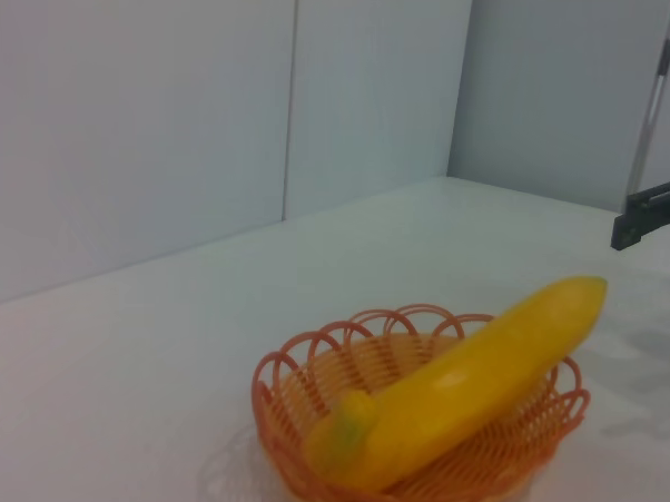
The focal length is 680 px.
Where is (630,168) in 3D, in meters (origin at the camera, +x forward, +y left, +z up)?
(0.840, -0.360, 0.101)

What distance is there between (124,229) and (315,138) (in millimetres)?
236

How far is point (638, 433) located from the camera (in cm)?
37.1

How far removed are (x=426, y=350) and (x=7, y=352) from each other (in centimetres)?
24.1

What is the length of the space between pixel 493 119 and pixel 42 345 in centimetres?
68.7

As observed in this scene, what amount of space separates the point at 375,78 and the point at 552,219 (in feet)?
0.832

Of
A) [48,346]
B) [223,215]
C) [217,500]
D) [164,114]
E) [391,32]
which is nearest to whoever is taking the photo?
[217,500]

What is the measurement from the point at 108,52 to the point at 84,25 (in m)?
0.025

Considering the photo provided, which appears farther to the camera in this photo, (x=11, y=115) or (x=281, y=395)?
(x=11, y=115)

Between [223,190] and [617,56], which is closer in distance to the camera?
[223,190]

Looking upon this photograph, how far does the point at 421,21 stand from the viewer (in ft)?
2.585

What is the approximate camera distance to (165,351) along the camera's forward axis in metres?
0.411

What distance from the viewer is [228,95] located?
1.852 feet

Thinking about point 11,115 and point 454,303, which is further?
point 454,303

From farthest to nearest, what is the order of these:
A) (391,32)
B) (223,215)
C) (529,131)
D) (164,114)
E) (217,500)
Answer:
(529,131), (391,32), (223,215), (164,114), (217,500)

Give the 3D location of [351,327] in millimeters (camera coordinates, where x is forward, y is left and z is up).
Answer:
(363, -9, -41)

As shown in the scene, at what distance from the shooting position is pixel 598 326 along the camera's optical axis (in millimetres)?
500

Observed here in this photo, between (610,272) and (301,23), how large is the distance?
35.6 cm

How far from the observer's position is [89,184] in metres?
0.480

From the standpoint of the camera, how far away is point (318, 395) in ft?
1.090

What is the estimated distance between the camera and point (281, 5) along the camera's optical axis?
587 mm

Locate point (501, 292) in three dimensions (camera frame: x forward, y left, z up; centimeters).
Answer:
(54.9, -13.4, -3.3)

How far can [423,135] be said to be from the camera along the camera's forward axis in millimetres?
866
